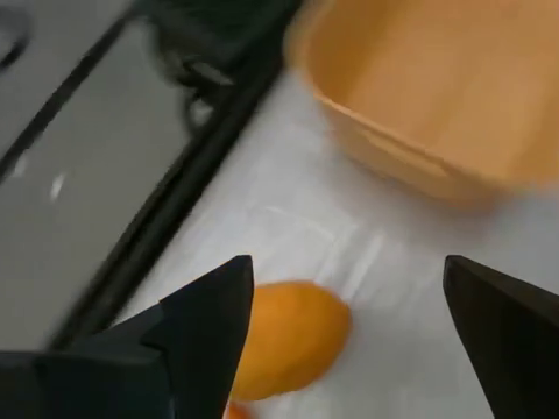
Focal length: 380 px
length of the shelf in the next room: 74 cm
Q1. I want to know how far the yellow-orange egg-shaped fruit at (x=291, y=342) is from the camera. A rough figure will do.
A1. around 16 cm

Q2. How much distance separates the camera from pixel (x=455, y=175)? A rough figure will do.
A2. around 17 cm

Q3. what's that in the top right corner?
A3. a tan bowl or basin

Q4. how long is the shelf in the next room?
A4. the shelf in the next room is 74 cm long.

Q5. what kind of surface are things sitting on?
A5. a pale, whitish-grey surface

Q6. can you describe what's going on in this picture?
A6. a gripper with two dark fingers is over a pale surface, with a rounded yellow-orange object that looks like a fruit near its left finger. there's a tan, bowl-like container at the upper right and some dark bars or edges on the left. the whole view is pretty blurry.

